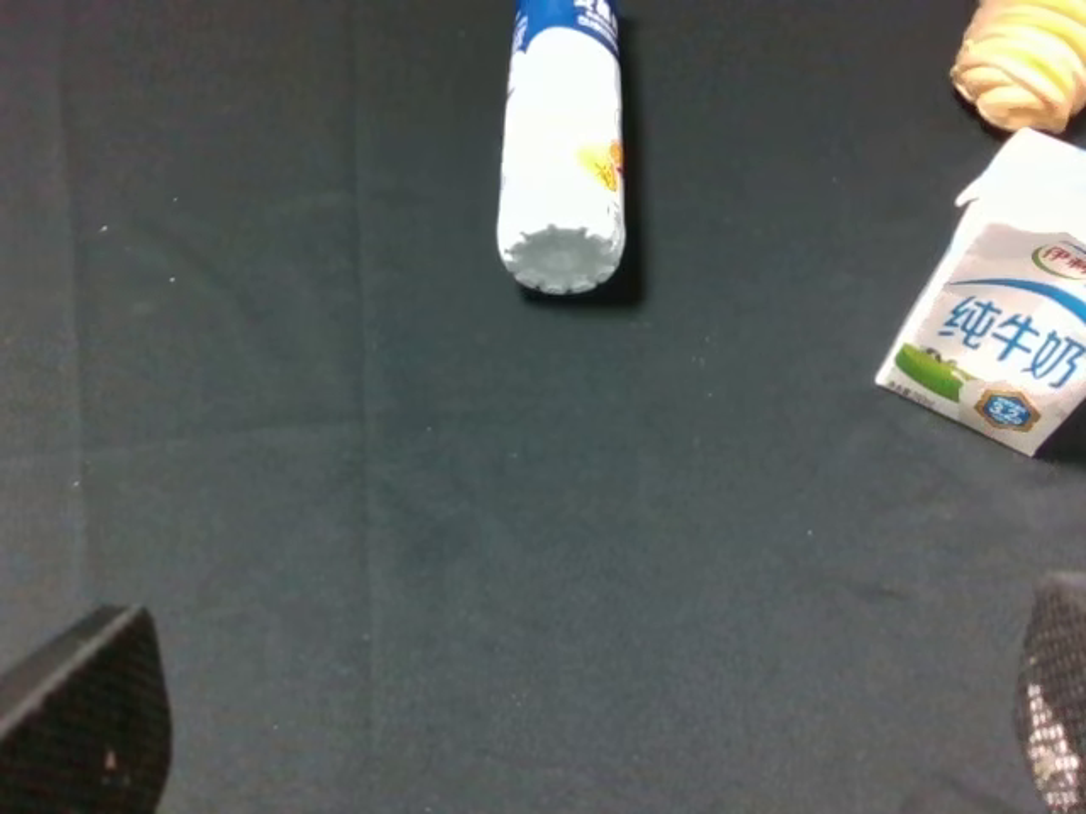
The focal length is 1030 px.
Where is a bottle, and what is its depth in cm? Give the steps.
Pixel: (564, 194)
Edges: (504, 147), (621, 147)
Apparent size = 621 − 504 = 117 px
Physical size ≈ 4.8 cm
Depth = focal length × physical size / apparent size = 1030 × 4.8 / 117 = 42.3 cm
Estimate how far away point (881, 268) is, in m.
0.443
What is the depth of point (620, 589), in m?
0.366
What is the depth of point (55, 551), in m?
0.367
